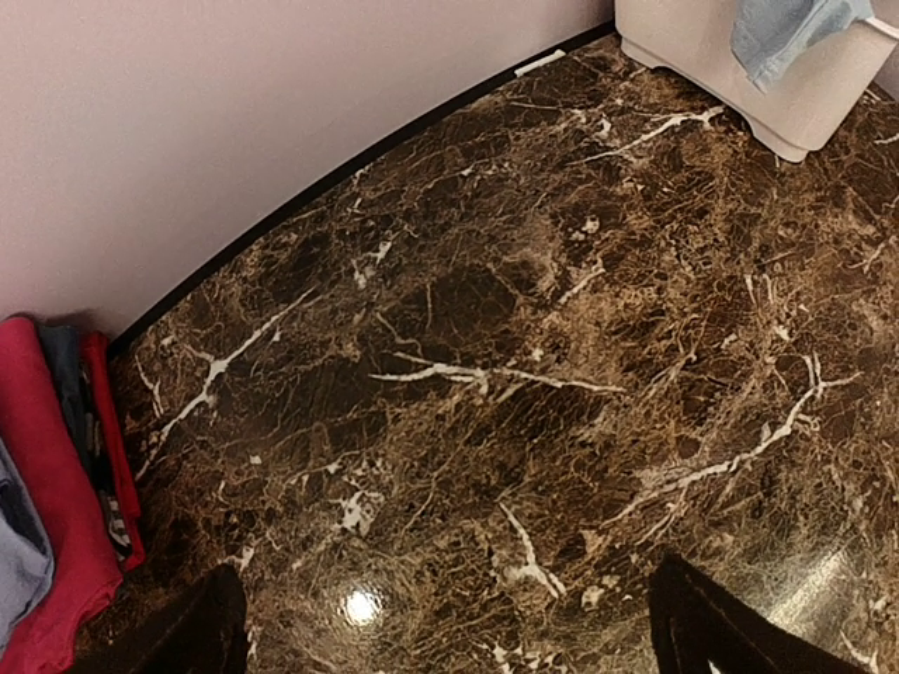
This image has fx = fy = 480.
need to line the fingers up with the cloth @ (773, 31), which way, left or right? Right, judging by the image.
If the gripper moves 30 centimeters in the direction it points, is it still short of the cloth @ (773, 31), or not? no
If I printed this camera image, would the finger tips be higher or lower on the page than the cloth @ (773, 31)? The finger tips are lower in the camera image.
